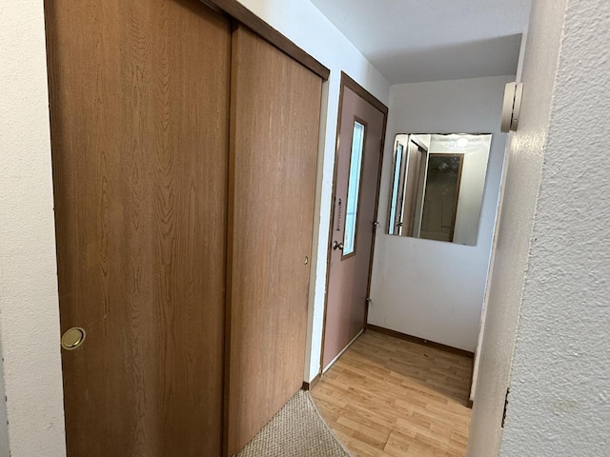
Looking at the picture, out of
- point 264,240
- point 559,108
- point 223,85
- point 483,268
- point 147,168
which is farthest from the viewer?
point 483,268

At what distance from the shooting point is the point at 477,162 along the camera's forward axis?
2.43 m

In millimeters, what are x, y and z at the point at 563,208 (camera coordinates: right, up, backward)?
(272, 21, -338)

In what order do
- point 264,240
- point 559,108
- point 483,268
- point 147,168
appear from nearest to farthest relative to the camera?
1. point 559,108
2. point 147,168
3. point 264,240
4. point 483,268

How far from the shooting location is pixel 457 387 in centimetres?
226

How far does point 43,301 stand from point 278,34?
131 centimetres

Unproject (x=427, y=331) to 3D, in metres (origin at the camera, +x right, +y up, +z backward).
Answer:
(1.06, -0.90, -2.79)

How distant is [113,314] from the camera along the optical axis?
97 centimetres

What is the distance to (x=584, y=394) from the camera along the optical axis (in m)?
0.35

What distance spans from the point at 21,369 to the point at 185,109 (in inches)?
33.4

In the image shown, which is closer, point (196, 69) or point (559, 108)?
point (559, 108)

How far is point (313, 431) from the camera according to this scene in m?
1.75

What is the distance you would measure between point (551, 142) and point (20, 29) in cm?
93

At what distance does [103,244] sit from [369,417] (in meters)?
1.74

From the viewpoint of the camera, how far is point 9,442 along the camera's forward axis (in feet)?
2.29

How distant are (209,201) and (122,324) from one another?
51 centimetres

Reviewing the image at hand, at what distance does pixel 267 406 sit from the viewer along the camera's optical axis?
5.82 feet

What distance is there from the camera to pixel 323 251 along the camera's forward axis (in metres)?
2.04

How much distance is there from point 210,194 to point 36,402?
77 cm

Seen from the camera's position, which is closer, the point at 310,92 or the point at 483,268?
the point at 310,92

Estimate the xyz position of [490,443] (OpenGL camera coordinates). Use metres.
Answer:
(0.32, -0.37, -0.56)

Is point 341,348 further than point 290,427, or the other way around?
point 341,348

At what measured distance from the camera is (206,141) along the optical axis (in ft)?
3.92
